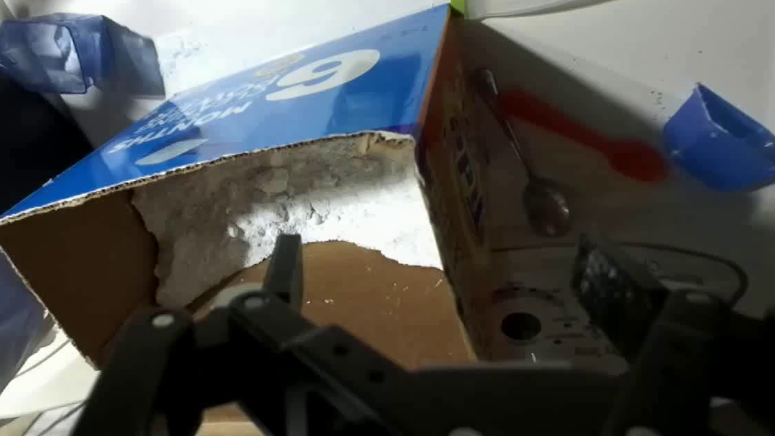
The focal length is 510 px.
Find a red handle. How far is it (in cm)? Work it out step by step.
Location: (581, 134)
Edges: (498, 100), (665, 172)
Apparent size = √((665 - 498)² + (172 - 100)²) = 182 px
Real size ≈ 16.1 cm
Distance = focal length · real size / apparent size = 510 · 16.1 / 182 = 45.1 cm
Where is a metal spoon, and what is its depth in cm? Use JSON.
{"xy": [543, 203], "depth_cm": 48.4}
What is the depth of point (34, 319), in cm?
44.0
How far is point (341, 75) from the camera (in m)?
0.32
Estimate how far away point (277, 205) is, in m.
0.46
